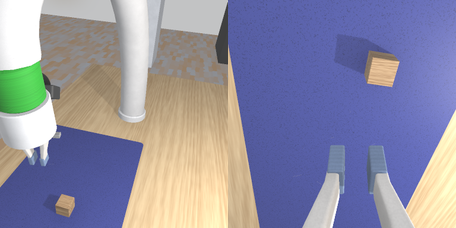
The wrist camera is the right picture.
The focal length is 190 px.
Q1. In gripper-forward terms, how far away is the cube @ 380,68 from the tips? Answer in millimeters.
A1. 112 mm.

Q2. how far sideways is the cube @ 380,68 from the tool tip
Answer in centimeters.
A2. Right by 2.7 cm.

